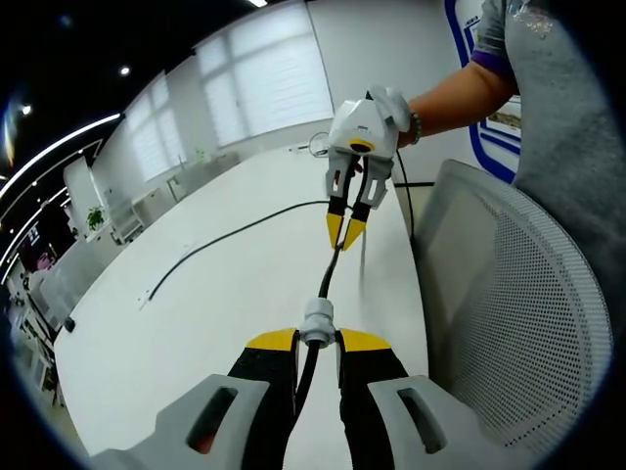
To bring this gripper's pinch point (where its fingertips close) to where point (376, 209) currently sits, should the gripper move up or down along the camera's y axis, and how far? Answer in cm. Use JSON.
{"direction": "up", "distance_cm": 9.5}

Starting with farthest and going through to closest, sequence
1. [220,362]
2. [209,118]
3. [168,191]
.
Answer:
[168,191], [209,118], [220,362]

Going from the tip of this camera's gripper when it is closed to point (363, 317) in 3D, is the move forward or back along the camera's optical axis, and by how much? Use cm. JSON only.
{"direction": "forward", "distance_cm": 14.4}

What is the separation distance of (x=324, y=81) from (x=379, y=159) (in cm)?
238.0

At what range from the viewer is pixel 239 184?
1031mm

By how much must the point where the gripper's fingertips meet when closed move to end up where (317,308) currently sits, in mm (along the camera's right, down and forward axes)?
(-3, -15, 5)

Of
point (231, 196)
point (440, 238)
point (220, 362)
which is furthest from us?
point (231, 196)

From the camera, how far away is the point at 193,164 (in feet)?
9.39

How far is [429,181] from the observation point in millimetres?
2290

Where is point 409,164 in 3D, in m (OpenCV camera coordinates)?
(1.142, -0.884, 2.249)

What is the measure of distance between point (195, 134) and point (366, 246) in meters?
3.39

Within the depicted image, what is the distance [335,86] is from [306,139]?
2.520ft

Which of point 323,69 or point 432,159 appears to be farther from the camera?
point 432,159

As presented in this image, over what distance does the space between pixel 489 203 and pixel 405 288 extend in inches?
6.93

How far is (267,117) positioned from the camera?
227.7 cm

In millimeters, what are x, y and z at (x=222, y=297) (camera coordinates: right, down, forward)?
(-173, 111, 345)

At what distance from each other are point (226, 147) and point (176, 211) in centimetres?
210.1

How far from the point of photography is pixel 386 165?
23.9 centimetres

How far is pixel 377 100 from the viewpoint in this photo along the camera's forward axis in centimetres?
17.1

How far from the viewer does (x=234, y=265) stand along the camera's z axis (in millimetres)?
420

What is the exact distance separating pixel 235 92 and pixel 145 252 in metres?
2.54

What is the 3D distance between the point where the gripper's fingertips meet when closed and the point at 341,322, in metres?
0.16

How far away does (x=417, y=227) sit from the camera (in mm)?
384

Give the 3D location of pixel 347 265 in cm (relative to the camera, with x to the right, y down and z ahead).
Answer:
(5.5, 5.0, 35.3)

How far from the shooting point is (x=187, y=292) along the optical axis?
0.37 metres

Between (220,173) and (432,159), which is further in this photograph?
(220,173)

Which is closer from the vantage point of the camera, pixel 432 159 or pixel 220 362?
pixel 220 362
